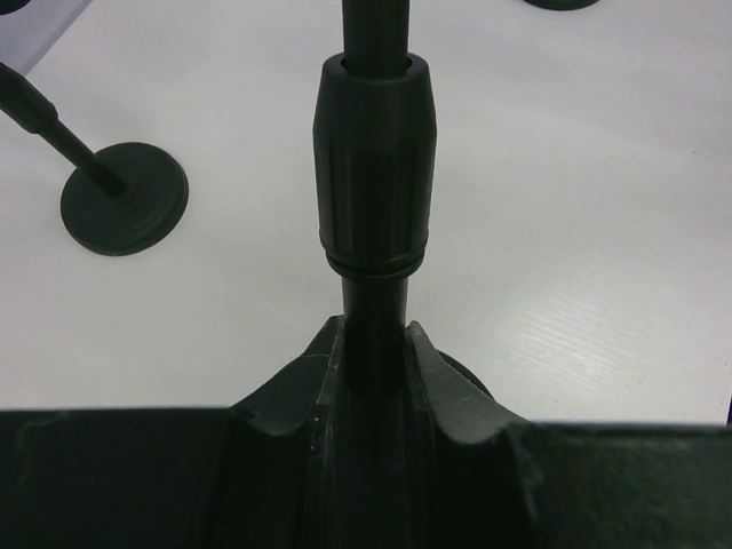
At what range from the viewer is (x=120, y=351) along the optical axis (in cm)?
35.3

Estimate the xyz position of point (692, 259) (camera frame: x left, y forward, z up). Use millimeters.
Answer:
(-260, 358, 13)

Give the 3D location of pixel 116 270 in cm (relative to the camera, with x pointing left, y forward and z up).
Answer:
(21.8, 37.8, 0.4)

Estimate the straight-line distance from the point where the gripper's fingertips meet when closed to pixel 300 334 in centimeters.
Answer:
21.1

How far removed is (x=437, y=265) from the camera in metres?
0.366

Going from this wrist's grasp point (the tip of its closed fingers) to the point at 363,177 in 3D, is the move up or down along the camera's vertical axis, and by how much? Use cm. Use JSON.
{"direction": "up", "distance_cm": 3.7}

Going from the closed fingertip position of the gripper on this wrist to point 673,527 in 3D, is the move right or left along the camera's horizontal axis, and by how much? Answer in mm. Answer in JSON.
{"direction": "right", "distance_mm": 19}

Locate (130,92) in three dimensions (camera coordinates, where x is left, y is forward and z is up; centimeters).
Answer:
(24.3, 44.7, 18.5)

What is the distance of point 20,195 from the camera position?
16.12 inches

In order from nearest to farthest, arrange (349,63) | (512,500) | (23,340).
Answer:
(512,500) → (349,63) → (23,340)

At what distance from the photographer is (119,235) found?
1.230 ft

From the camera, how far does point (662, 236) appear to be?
1.200ft

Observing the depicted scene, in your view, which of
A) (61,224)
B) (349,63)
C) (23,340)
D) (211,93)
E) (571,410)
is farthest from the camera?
(211,93)

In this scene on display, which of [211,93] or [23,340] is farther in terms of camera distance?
[211,93]

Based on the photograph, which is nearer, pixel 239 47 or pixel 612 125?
pixel 612 125

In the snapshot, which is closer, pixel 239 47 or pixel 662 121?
pixel 662 121

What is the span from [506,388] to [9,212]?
458 mm

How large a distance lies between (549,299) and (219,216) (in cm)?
28.6

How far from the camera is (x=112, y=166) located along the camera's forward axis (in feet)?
1.291

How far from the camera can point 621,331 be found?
1.116ft

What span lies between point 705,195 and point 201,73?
0.483m

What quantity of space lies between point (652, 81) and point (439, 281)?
0.292m

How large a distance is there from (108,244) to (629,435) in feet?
1.377

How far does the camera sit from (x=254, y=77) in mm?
446

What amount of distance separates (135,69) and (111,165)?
133 millimetres

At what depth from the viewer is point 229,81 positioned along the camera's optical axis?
44.6 centimetres

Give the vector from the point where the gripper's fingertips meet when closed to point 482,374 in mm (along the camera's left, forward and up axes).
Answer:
(-82, 184, -55)
